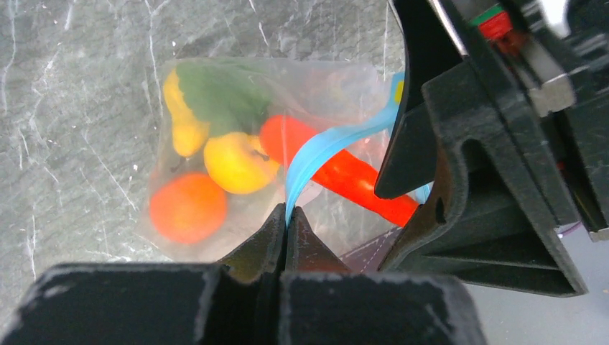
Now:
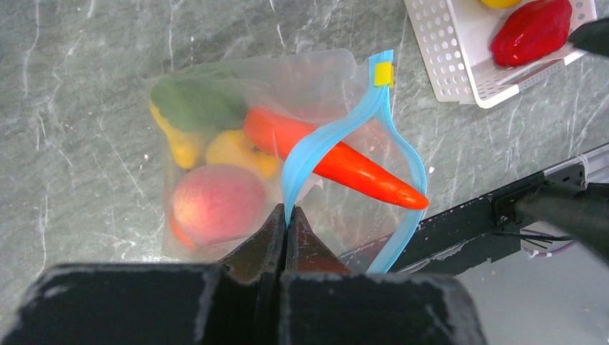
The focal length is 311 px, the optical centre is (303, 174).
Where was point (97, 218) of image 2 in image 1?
[88, 236]
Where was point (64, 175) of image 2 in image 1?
[50, 193]
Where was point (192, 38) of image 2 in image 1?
[174, 43]
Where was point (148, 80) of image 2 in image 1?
[132, 88]
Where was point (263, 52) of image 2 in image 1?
[247, 52]
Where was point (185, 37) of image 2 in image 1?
[166, 43]
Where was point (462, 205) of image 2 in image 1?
hidden
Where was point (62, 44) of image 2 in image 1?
[40, 58]
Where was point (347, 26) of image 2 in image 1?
[329, 20]
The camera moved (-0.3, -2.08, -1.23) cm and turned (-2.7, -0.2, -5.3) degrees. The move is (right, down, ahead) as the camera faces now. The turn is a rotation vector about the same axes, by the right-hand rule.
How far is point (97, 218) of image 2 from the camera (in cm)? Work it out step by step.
Same point in image 1: (88, 236)
Lens distortion: small
Corrected for the turn = (88, 236) rotated by (2.7, 0.2, 5.3) degrees = (87, 201)
Shift in y = 201 - 218 = -17 px
Pixels from centre = 201 - 174 = 27 px
Depth = (focal length × move down - pixels from centre × move ahead) / shift = (311 × (-2.08) - 27 × (-1.23)) / (-17) = (-646.88 - (-33.21)) / (-17) = -613.67 / (-17) = 36.1 cm
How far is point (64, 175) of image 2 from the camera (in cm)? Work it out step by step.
Same point in image 1: (50, 193)
Lens distortion: small
Corrected for the turn = (50, 193) rotated by (2.7, 0.2, 5.3) degrees = (52, 155)
Shift in y = 155 - 175 = -20 px
Pixels from centre = 155 - 174 = -19 px
Depth = (focal length × move down - pixels from centre × move ahead) / shift = (311 × (-2.08) - (-19) × (-1.23)) / (-20) = (-646.88 - 23.37) / (-20) = -670.25 / (-20) = 33.5 cm
